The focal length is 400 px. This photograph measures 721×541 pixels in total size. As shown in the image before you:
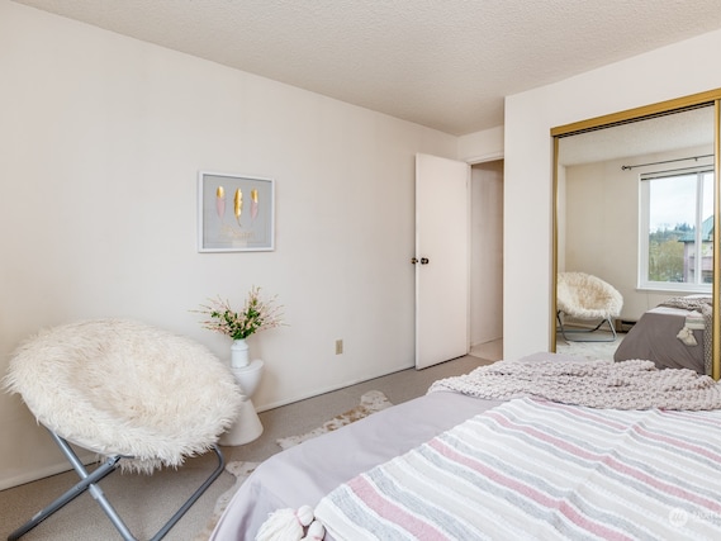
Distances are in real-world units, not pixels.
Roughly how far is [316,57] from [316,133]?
69cm

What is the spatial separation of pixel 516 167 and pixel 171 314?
277cm

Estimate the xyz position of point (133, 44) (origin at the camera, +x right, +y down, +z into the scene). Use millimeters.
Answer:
(-1345, -1337, 2387)

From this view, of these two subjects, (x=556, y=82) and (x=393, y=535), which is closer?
(x=393, y=535)

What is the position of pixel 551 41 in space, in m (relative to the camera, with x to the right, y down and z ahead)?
(1.14, -1.37, 2.40)

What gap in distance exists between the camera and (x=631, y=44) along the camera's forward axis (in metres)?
2.45

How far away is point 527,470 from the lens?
95cm

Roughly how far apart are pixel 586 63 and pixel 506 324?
6.44 feet

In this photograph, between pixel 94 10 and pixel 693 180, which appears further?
pixel 693 180

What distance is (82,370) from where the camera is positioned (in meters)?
1.90

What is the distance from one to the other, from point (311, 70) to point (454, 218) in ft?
6.91

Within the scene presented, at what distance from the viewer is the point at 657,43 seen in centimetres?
244

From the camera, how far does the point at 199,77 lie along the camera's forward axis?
263cm

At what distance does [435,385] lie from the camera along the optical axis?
1.65 m

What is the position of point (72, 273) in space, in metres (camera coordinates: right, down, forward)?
(-1.59, 0.01, 2.22)

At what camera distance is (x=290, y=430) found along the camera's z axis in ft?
8.74

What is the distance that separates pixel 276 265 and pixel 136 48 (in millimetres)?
1598

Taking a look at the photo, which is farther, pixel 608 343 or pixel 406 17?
pixel 608 343

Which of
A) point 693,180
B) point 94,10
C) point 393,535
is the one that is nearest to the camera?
point 393,535

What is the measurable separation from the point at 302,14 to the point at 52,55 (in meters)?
1.35

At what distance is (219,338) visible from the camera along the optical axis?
277cm

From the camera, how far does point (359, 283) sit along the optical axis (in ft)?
11.7

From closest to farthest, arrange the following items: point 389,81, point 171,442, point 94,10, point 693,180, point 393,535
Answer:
point 393,535 < point 171,442 < point 94,10 < point 693,180 < point 389,81
